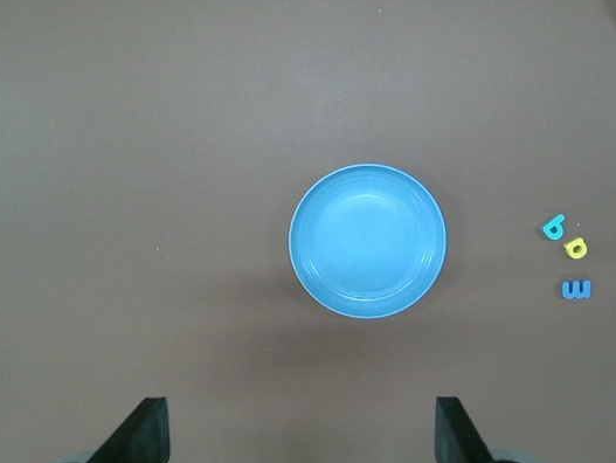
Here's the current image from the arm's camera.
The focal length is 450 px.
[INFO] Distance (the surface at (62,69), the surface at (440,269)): 54.4 cm
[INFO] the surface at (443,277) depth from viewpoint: 59.1 cm
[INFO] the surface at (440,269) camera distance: 56.1 cm
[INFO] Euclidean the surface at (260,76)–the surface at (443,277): 35.1 cm
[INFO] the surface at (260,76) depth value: 57.5 cm
